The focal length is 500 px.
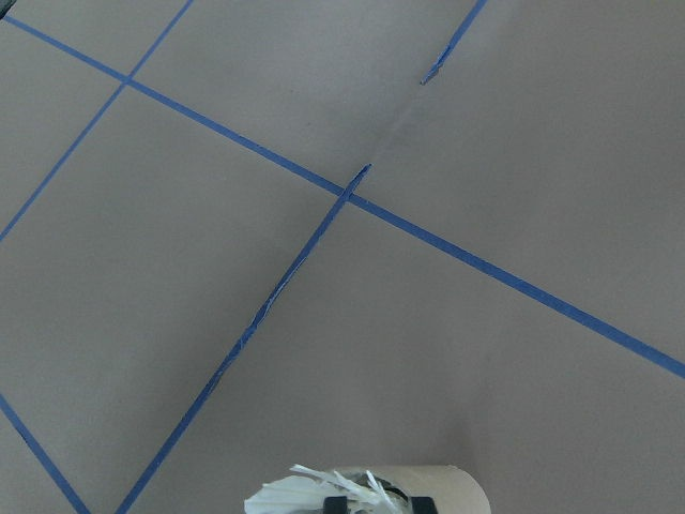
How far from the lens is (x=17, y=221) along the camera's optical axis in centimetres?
66.2

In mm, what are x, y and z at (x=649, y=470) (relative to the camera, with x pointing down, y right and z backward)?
(141, 212, -347)

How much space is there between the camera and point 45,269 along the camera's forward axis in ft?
2.009

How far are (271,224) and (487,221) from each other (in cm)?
21.8

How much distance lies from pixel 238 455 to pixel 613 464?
0.301 m

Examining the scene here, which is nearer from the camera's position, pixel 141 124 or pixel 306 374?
pixel 306 374

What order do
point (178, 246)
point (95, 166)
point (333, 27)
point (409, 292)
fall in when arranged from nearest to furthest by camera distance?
1. point (409, 292)
2. point (178, 246)
3. point (333, 27)
4. point (95, 166)

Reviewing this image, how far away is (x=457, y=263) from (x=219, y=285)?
24.1 cm

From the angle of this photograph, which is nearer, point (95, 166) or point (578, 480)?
point (578, 480)

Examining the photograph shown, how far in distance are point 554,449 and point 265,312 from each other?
27.6 cm

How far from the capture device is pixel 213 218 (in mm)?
555

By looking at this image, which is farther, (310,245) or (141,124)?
(141,124)

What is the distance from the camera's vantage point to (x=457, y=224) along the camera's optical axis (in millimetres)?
459

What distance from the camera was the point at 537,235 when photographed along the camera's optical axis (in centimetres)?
43.2

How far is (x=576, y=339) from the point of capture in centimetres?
39.2

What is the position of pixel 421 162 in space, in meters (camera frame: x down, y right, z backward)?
(-0.103, 0.077, -0.495)

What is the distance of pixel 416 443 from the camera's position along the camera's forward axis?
403 millimetres

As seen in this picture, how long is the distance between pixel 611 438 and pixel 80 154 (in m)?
0.679

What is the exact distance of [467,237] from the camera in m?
0.452

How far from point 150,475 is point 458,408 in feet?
0.959

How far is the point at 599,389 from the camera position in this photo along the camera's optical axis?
375 millimetres

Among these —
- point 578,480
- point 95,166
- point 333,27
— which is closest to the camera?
point 578,480

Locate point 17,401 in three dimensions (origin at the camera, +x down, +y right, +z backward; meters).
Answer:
(0.148, -0.358, -0.554)
